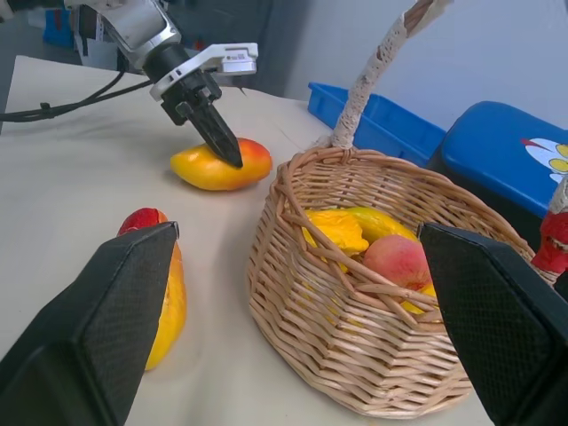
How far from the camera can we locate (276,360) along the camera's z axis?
249mm

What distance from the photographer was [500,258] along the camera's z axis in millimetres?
70

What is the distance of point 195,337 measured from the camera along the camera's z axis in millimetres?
247

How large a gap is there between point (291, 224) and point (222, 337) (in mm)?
102

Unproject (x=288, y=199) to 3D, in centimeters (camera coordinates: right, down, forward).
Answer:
(0.7, -0.8, 22.6)

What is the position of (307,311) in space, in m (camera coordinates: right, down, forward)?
(0.018, 0.061, 0.216)

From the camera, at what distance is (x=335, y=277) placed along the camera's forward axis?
197 millimetres

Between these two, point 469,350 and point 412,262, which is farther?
point 412,262

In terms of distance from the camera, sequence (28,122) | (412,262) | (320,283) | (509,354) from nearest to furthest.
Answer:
(509,354) → (320,283) → (412,262) → (28,122)

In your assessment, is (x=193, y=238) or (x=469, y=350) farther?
(x=193, y=238)

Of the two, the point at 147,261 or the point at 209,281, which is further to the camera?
the point at 209,281

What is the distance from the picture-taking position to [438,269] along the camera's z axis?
0.300 ft

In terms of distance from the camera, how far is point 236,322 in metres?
0.265

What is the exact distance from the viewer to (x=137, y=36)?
324 mm

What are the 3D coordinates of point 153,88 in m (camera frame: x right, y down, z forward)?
(-0.121, -0.120, 0.338)

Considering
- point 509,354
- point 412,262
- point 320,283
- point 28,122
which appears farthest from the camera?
point 28,122

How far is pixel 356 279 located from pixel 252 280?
0.098m

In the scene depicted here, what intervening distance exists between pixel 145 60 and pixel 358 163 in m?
0.230

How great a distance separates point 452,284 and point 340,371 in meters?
0.151

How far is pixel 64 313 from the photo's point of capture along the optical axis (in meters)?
0.057

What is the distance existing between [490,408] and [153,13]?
1.220 feet

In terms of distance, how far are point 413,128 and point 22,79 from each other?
74.0cm

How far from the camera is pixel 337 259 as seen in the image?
0.194 m
